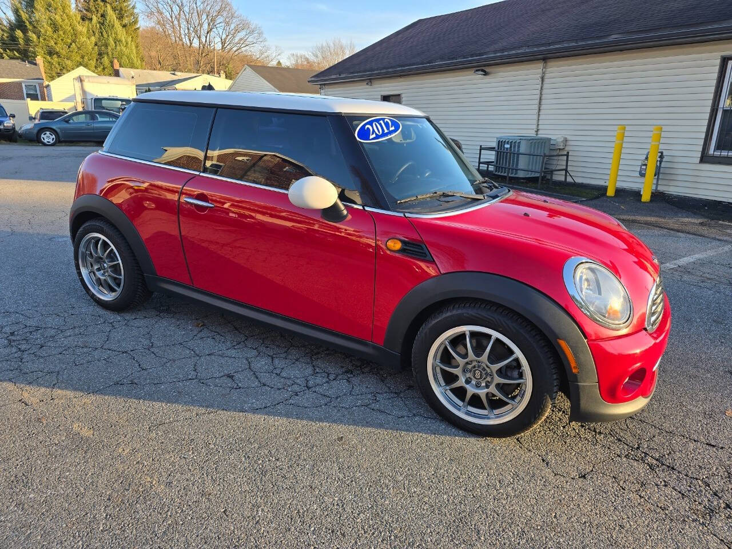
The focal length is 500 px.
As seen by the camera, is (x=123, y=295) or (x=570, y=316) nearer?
(x=570, y=316)

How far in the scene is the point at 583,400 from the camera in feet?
7.68

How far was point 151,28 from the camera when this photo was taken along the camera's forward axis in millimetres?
61625

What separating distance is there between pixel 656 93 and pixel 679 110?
0.57 meters

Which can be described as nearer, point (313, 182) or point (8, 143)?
point (313, 182)

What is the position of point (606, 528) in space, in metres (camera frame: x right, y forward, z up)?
(0.99, 2.05, -1.05)

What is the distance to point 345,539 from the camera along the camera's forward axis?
6.49ft

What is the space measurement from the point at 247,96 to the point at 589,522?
10.1ft

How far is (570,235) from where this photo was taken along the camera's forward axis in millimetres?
2652

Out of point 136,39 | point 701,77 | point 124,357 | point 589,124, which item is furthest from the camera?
point 136,39

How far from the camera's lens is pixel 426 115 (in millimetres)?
3719

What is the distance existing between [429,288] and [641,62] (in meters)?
10.5

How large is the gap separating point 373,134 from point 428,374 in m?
1.45

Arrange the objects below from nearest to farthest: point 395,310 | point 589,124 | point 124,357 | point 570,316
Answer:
point 570,316
point 395,310
point 124,357
point 589,124

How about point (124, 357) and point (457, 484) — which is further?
point (124, 357)

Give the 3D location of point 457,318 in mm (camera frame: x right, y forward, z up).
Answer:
(463, 2514, -221)

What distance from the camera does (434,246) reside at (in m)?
2.56

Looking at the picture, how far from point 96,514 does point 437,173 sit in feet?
8.36

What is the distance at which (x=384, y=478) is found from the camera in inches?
91.4

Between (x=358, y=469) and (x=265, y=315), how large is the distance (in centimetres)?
125

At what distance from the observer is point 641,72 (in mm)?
10391

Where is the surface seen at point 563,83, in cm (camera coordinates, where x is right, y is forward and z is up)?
(469, 1181, 454)

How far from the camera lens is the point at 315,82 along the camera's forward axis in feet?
65.3
